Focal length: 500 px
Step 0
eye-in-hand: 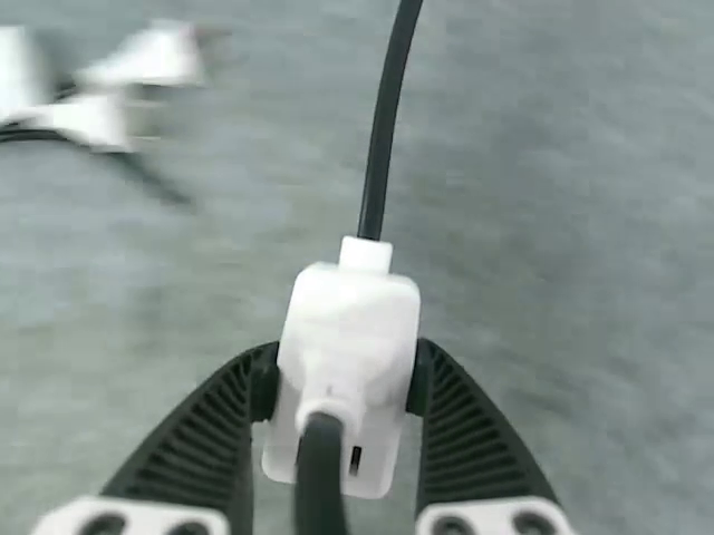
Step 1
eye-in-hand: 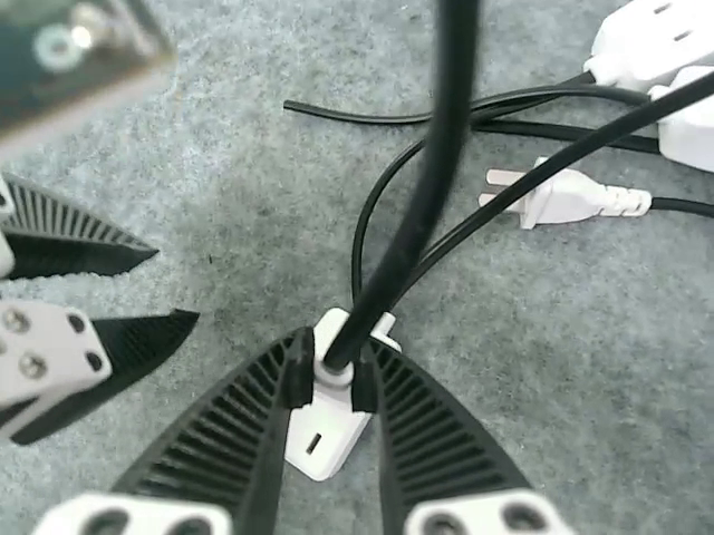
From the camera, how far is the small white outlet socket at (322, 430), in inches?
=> 6.0 inches
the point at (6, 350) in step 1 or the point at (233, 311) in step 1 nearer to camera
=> The point at (6, 350) in step 1
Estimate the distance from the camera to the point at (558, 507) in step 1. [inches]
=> 6.3 inches
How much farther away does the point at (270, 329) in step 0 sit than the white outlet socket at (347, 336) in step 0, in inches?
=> 3.4 inches
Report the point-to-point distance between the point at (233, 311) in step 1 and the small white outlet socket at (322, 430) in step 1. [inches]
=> 2.4 inches
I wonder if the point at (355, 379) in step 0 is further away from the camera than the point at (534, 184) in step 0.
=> No
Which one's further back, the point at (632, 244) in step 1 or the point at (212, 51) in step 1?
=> The point at (212, 51) in step 1
